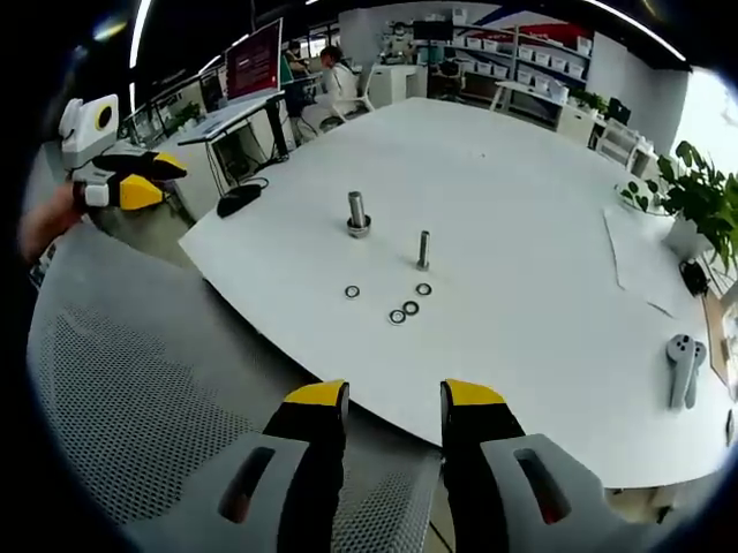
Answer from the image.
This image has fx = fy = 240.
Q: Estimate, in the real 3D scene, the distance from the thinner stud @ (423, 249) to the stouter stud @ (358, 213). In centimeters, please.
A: 10.9
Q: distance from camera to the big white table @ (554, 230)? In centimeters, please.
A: 33.5
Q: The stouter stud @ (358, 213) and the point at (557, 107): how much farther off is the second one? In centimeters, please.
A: 247.2
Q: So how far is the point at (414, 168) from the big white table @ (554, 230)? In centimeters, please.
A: 30.1
